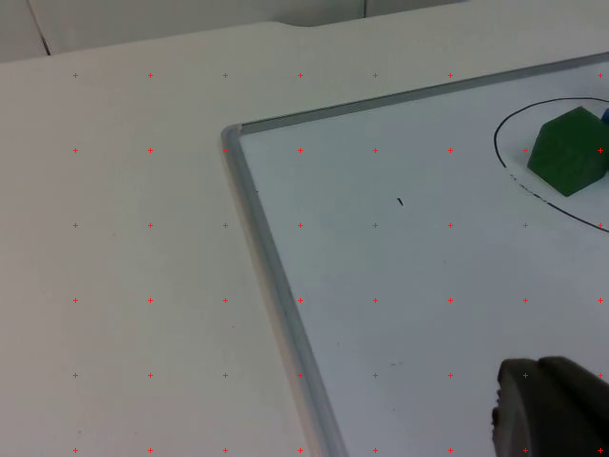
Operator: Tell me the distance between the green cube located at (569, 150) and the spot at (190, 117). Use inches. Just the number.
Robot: 14.5
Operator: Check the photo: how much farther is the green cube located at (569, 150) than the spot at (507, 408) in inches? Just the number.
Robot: 15.5
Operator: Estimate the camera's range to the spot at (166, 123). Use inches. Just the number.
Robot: 23.9
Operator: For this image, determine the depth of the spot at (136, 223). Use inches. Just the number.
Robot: 20.3
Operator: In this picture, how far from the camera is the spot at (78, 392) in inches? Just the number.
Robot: 16.1
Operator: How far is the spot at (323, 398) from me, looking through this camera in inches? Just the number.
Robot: 16.0
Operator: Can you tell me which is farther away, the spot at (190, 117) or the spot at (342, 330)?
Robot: spot at (190, 117)
